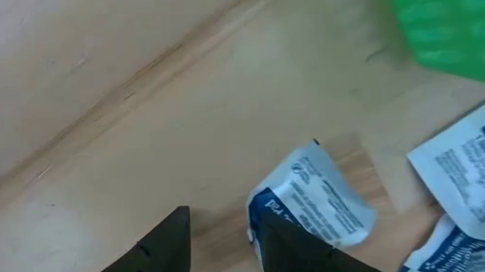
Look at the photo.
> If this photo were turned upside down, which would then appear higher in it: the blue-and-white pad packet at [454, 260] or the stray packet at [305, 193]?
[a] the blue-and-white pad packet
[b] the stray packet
a
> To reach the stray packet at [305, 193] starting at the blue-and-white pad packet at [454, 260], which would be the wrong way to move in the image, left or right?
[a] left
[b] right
b
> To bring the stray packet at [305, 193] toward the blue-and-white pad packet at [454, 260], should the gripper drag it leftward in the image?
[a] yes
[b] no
b
